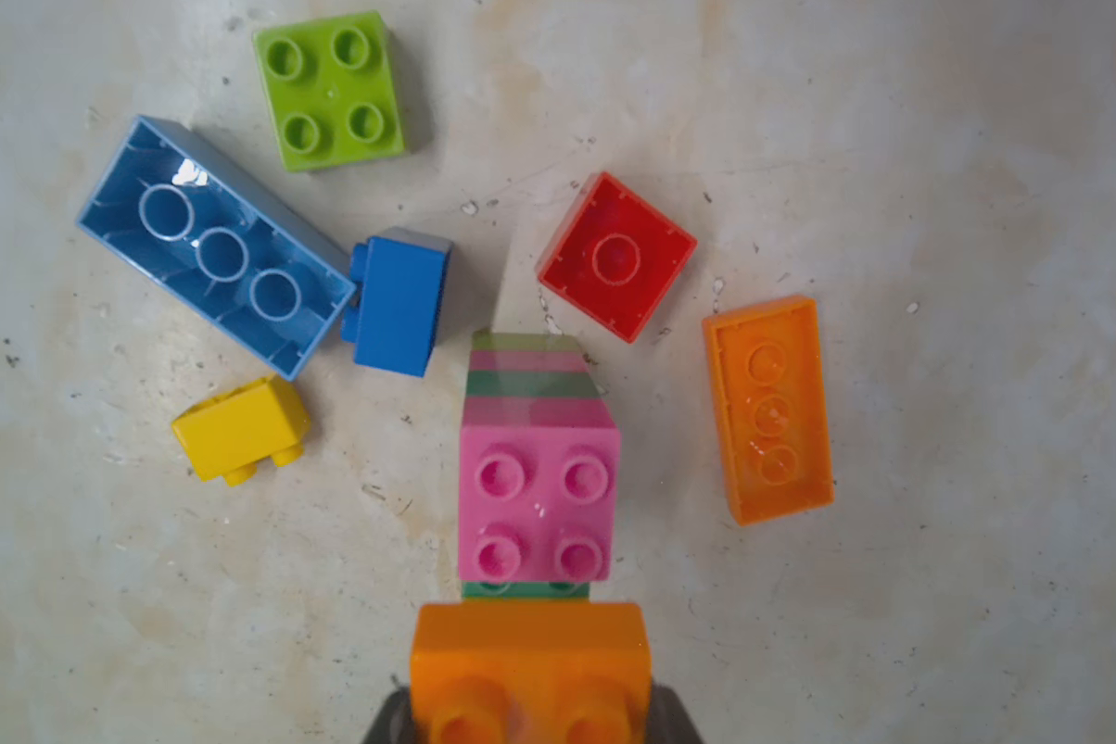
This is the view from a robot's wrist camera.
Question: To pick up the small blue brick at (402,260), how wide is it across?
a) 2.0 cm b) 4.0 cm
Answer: a

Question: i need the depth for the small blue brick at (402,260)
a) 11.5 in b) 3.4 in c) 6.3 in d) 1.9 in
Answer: c

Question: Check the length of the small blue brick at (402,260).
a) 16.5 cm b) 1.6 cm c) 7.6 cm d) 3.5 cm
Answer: d

